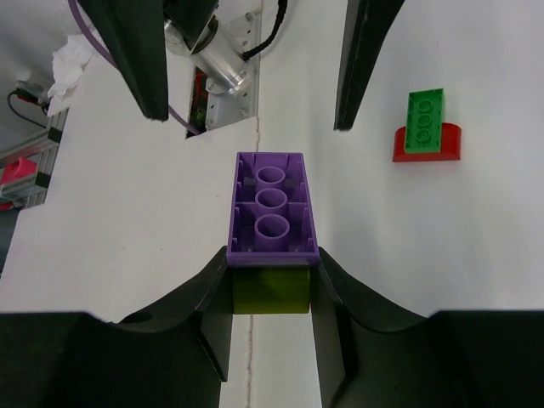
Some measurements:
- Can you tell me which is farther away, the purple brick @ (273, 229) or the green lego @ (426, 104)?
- The green lego is farther.
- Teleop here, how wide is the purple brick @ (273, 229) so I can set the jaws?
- The purple brick @ (273, 229): about 3.2 cm.
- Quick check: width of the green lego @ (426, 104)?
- roughly 3.1 cm
